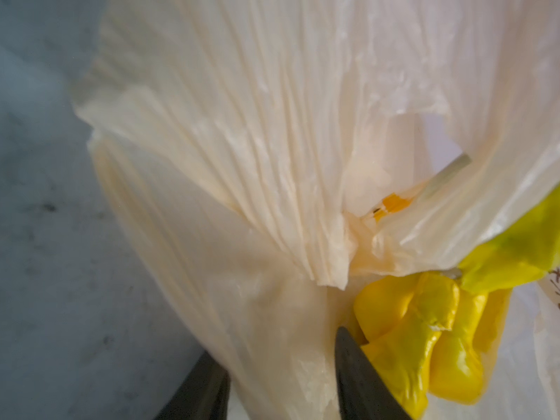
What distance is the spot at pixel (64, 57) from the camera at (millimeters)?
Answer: 68 millimeters.
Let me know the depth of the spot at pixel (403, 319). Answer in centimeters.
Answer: 10.4 centimeters.
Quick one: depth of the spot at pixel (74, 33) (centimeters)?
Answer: 6.9 centimeters.
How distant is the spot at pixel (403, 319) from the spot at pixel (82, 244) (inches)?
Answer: 4.8 inches.
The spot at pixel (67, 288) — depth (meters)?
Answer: 0.068 meters.
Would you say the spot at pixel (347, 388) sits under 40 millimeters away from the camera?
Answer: No.
